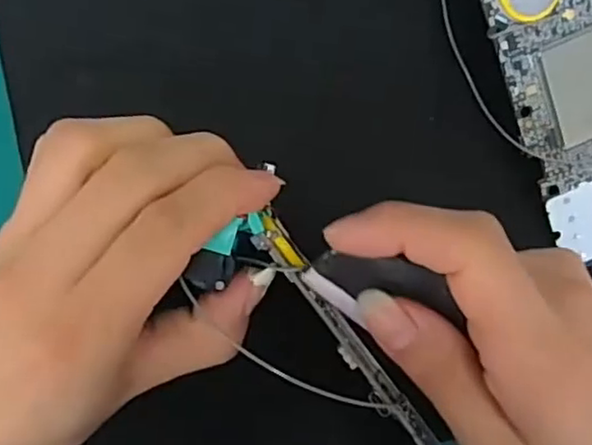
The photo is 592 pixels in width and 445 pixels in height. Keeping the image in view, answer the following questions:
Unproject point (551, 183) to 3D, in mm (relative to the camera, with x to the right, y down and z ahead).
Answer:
(103, -16, 255)

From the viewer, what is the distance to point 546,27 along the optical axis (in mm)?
236

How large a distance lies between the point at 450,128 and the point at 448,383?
0.392 feet

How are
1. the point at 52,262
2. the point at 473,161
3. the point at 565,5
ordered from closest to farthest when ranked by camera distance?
the point at 52,262 → the point at 565,5 → the point at 473,161

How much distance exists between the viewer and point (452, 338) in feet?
0.598

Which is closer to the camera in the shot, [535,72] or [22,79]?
[535,72]

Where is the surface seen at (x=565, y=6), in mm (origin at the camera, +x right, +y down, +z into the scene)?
(100, -80, 235)

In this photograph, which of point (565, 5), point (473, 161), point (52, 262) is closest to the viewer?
point (52, 262)

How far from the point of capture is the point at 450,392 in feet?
0.603

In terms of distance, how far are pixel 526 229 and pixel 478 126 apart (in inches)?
1.85

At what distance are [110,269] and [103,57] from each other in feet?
0.425

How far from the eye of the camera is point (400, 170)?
27.1 cm

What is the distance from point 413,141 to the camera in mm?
270

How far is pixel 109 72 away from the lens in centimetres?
27.4

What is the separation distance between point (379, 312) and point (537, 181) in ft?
0.362

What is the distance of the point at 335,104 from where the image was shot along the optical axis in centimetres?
27.1

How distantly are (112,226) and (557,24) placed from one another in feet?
0.575

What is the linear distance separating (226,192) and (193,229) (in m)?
0.015

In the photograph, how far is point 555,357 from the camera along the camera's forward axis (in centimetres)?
16.7

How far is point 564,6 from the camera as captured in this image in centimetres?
23.5

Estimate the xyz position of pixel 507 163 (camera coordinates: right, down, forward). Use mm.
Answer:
(86, -24, 259)

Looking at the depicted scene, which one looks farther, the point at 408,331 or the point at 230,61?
the point at 230,61
